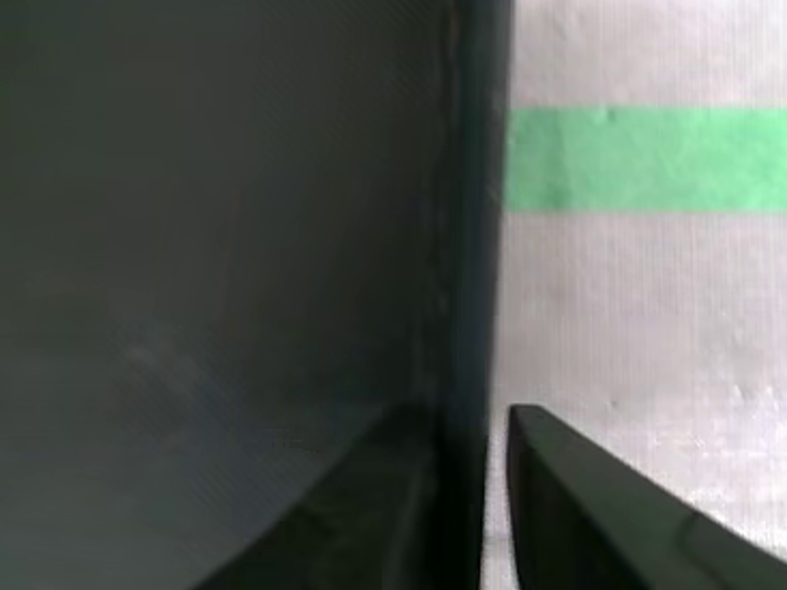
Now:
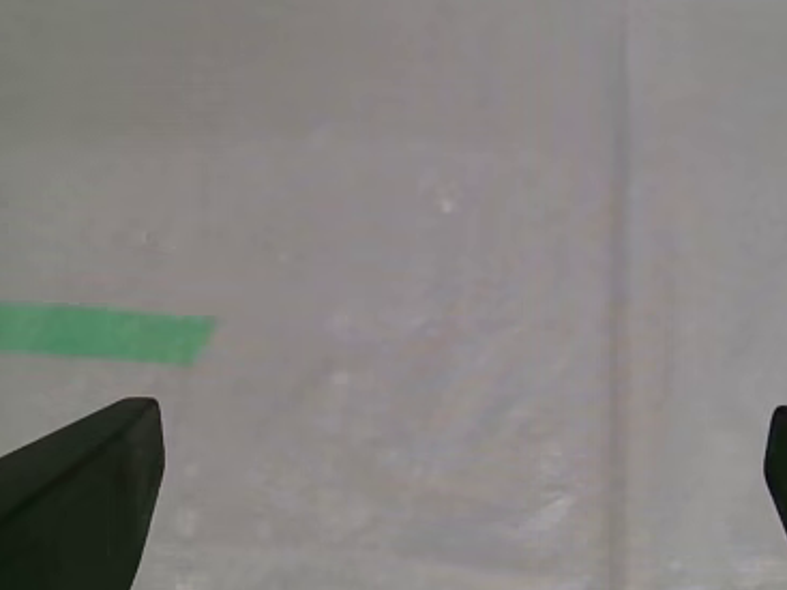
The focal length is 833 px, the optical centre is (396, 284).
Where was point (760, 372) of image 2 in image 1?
out of view
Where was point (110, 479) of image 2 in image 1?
on the gripper
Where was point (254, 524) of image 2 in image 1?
out of view
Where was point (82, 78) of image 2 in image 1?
out of view
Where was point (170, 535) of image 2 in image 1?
out of view
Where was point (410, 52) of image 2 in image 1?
out of view
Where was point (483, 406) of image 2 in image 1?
out of view
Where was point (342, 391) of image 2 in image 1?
out of view
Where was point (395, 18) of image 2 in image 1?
out of view
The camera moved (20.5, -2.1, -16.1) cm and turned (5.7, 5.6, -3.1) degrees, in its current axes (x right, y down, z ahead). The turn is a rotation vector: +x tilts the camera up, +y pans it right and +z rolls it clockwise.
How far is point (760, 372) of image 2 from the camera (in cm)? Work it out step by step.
In image 1: out of view, so can't triangulate
Depth ≈ 33.0 cm
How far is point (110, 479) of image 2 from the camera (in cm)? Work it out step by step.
In image 1: it moves with the camera, so can't triangulate
Depth ≈ 8.9 cm
